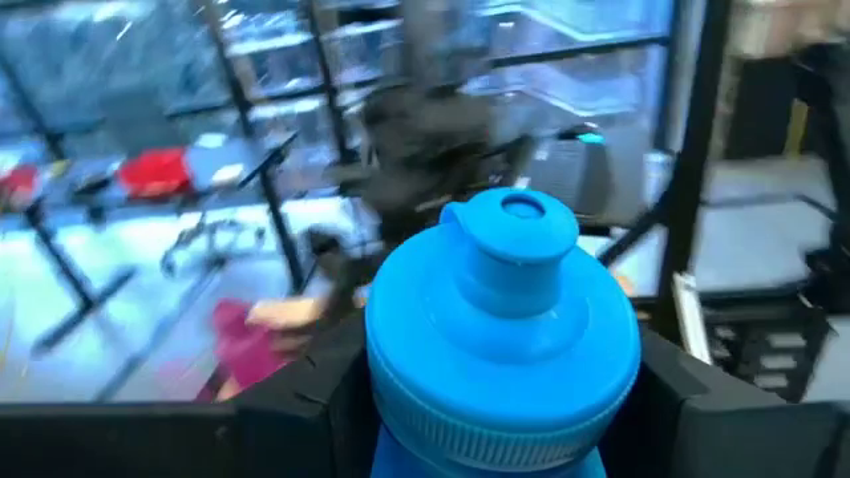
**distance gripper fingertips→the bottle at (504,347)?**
approx. 1.4 inches

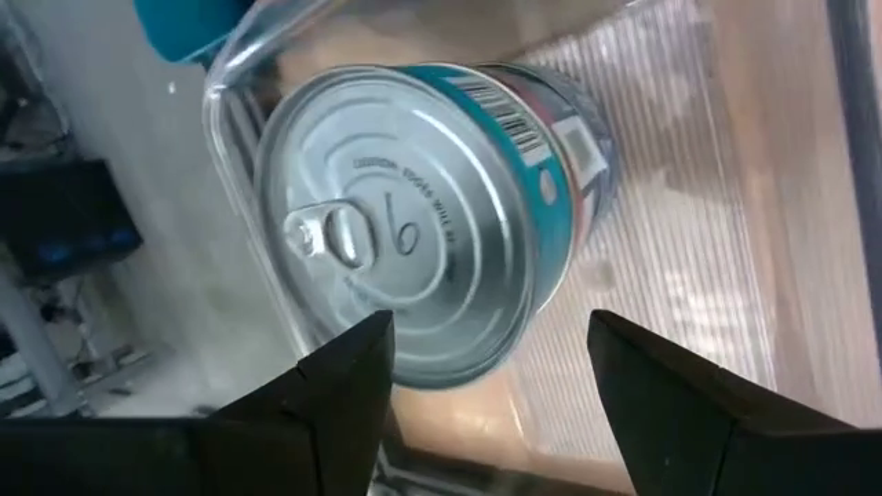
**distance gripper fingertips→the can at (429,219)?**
approx. 1.3 inches

